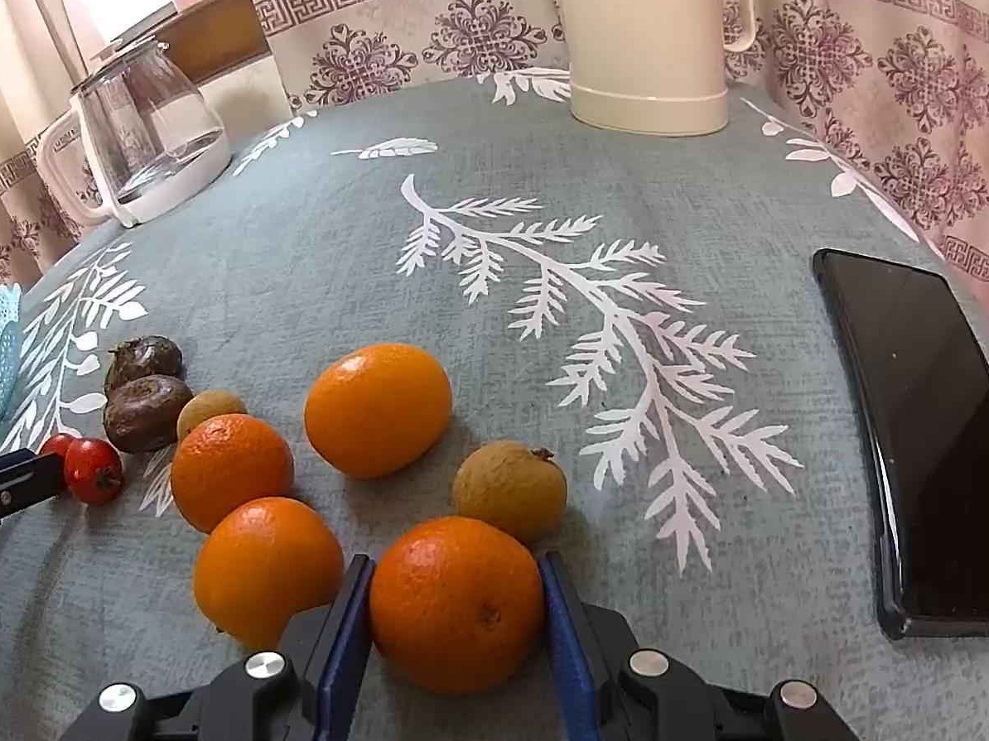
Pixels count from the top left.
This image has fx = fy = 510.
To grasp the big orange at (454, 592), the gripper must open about 0.036 metres.
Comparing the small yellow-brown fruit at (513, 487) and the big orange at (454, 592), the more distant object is the small yellow-brown fruit.
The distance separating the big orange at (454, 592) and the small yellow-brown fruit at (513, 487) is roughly 0.033 metres.
